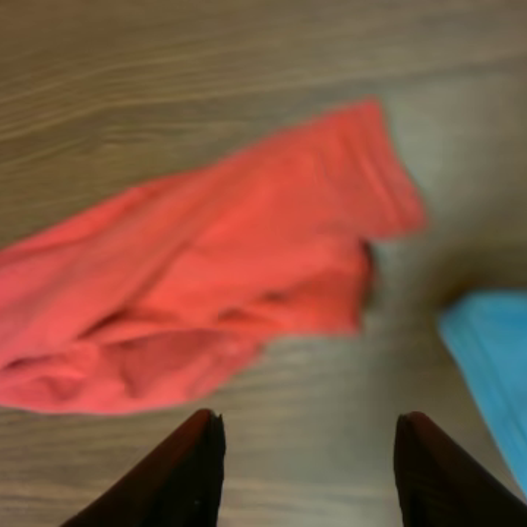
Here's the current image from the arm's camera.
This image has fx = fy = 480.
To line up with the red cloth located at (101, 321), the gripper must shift left.
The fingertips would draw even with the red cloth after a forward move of 14.1 cm.
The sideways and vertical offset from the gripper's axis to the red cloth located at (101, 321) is 10.9 cm left and 6.1 cm down.
